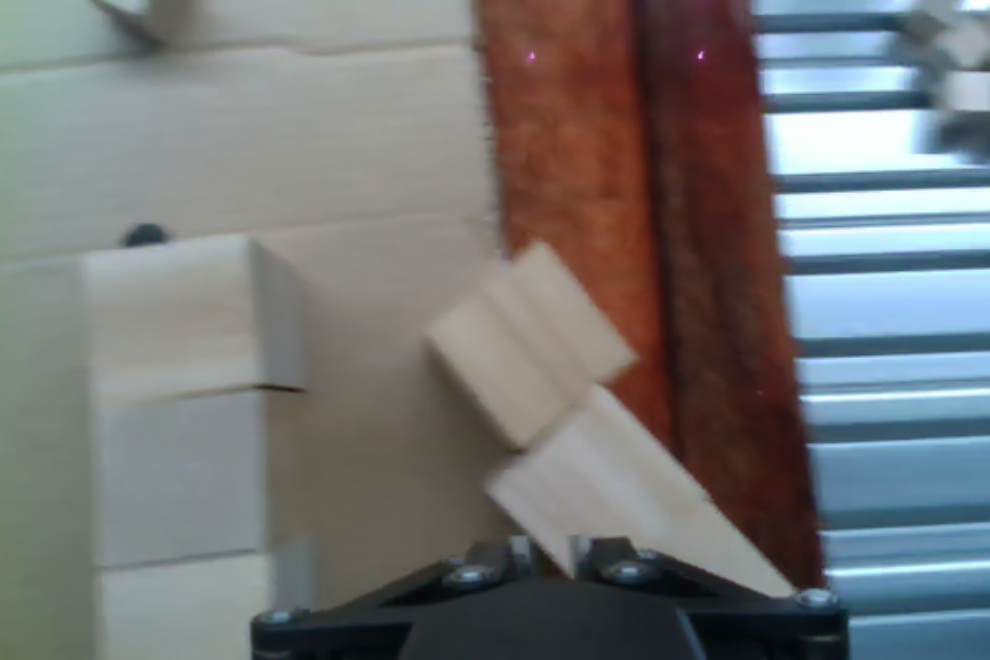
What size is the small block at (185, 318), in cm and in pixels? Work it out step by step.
Real size ≈ 8.3 cm
Opposite edges: (91, 328), (299, 308)
Size in the image = √((299 − 91)² + (328 − 308)²) = 209 px
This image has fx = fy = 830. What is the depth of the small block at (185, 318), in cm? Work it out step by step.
Depth = focal length × real size / size in the image = 830 × 8.3 / 209 = 33.0 cm
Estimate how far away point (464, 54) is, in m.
0.402
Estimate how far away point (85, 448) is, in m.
0.364
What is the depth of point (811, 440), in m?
0.391
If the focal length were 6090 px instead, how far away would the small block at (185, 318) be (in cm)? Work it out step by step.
Depth = focal length × real size / size in the image = 6090 × 8.3 / 209 = 241.9 cm
